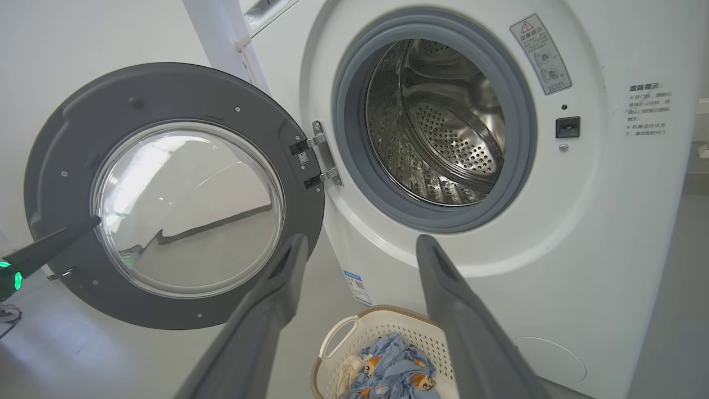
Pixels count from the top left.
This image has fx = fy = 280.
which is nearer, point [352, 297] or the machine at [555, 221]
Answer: the machine at [555, 221]
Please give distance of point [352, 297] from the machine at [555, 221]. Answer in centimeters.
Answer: Roughly 57.9 centimeters.
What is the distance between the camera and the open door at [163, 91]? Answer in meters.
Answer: It's about 0.388 meters away.
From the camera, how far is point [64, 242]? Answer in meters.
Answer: Approximately 0.339 meters.
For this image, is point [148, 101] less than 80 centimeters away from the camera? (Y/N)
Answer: Y
